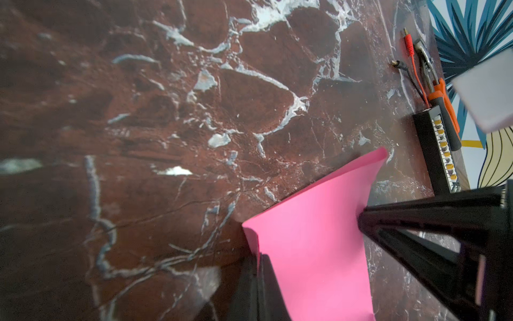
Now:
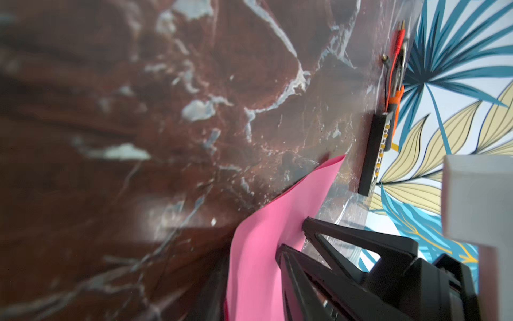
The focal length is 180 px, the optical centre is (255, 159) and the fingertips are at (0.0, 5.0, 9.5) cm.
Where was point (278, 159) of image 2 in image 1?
[298, 169]
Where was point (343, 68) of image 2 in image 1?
[344, 85]
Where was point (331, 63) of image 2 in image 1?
[328, 85]
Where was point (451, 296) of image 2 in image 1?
out of view
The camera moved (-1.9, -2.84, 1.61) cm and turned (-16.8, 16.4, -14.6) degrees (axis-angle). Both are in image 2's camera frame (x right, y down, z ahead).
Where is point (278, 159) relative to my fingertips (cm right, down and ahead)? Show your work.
Same point in image 1: (298, 169)
Lens distortion: small
Without the rotation = (298, 169) rotated by (16.8, -16.4, 14.6) degrees = (249, 120)
Shift in y = 120 - 159 = -39 px
Pixels from centre = 120 - 159 = -39 px
Depth = (focal length * move down - pixels from centre * move ahead) / shift = (180 * (-2.84) - (-39) * 1.61) / (-39) = (-511.2 - (-62.79)) / (-39) = -448.41 / (-39) = 11.5 cm
Right of the camera = (x - centre x) * depth / focal length = (278 - 255) * 11.5 / 180 = 1.5 cm
Down from the camera = (y - centre y) * depth / focal length = (159 - 159) * 11.5 / 180 = 0.0 cm
Offset = (right, down, depth) - fingertips = (1.5, 0.0, 11.5) - (0.0, 5.0, 9.5) = (1.5, -5.0, 2.0) cm
Is that point where the fingertips would close? no
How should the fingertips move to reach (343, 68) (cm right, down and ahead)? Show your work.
Same point in image 1: (344, 85)
Lens distortion: small, but non-square pixels can throw off triangulation
Depth: about 16.0 cm
Right of the camera: about 7.8 cm
Down from the camera: about -7.6 cm
Offset = (right, down, depth) - fingertips = (7.8, -7.6, 16.0) - (0.0, 5.0, 9.5) = (7.8, -12.6, 6.5) cm
Is that point where the fingertips would close? no
